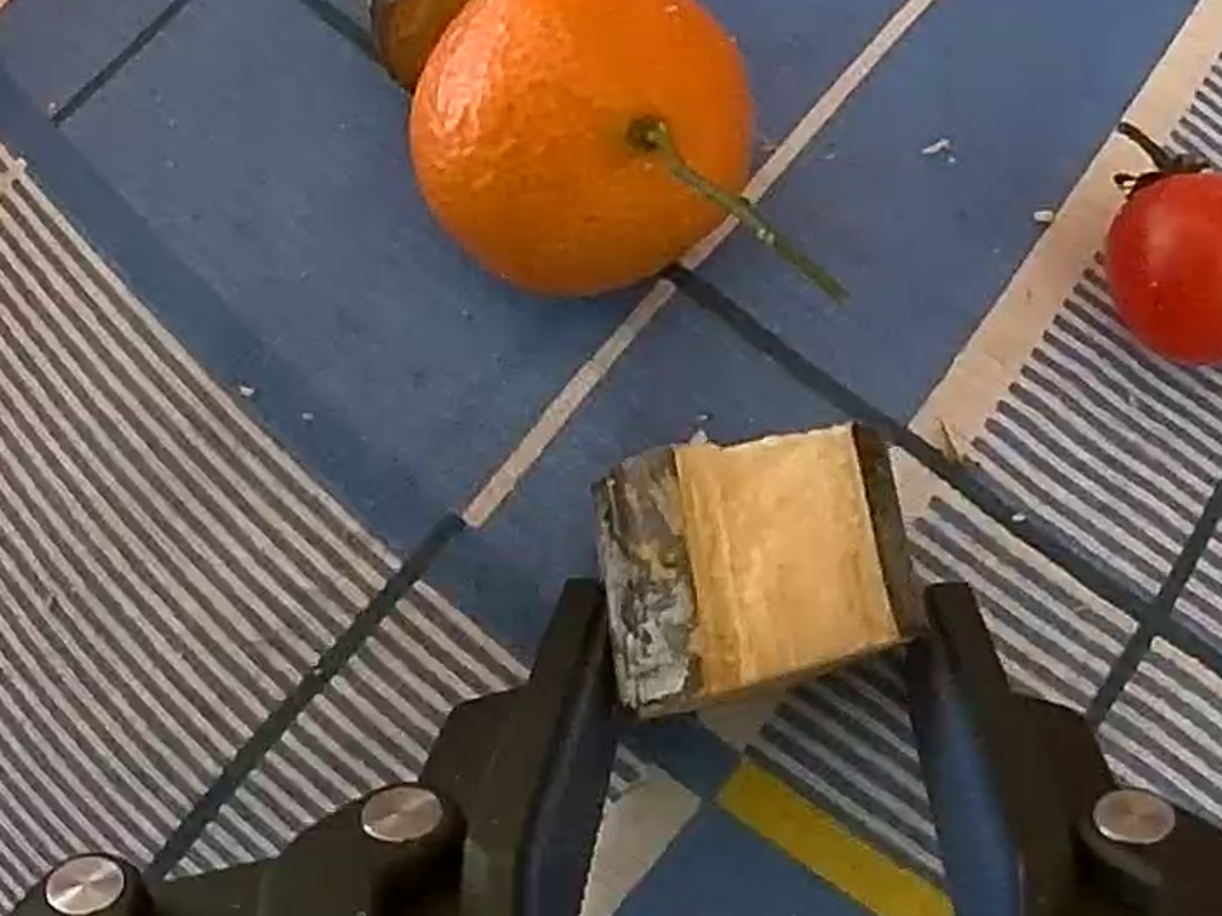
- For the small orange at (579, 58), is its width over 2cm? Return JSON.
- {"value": true}
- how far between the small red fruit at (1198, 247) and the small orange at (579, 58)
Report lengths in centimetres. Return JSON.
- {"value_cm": 8.0}
